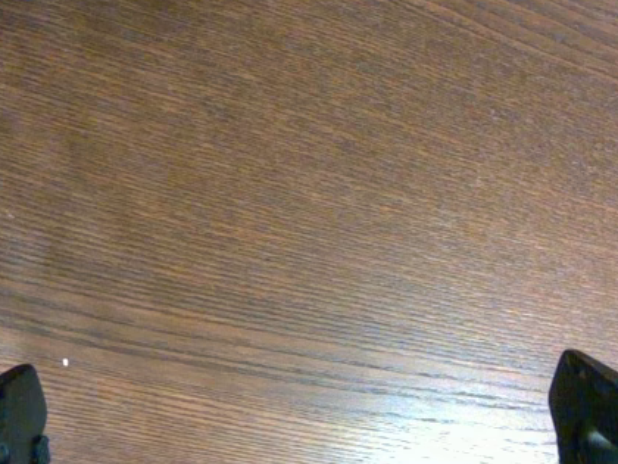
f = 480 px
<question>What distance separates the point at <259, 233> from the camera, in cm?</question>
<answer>About 19.5 centimetres</answer>
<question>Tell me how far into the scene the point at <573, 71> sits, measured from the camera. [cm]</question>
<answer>About 21.1 centimetres</answer>
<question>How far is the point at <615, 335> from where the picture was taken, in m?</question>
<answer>About 0.233 metres</answer>
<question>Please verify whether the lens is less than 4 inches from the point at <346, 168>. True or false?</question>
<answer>False</answer>
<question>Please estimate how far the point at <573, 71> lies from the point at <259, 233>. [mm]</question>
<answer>About 154 millimetres</answer>
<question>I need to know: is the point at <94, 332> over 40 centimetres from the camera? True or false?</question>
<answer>False</answer>
